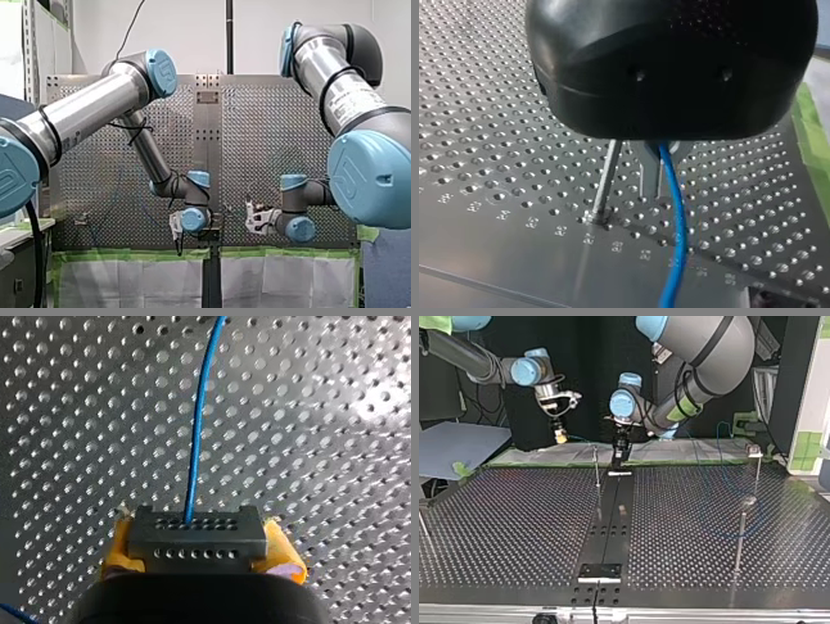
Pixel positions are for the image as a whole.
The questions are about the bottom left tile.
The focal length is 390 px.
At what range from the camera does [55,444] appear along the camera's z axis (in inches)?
13.27

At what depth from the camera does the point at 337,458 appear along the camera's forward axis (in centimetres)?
33.2

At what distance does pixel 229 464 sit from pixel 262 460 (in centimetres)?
2.9

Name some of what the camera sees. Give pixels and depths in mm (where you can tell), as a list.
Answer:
- blue cable (196, 437)
- dark grey connector (196, 533): 126 mm

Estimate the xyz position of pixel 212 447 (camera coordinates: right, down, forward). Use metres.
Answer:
(0.006, -0.019, 0.332)

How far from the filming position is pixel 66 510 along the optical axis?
0.35 metres

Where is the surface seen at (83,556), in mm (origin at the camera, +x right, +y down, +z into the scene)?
(-116, 82, 361)

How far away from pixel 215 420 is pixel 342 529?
148mm

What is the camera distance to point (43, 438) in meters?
0.34

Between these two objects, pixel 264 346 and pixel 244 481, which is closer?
pixel 264 346

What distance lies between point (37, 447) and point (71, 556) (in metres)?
0.11

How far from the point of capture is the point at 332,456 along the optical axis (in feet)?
1.08

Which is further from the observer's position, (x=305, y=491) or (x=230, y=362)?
(x=305, y=491)

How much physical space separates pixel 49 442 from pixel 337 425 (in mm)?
247

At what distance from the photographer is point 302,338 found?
31.1 cm

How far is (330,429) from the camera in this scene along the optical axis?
326mm

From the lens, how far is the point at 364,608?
1.184 feet
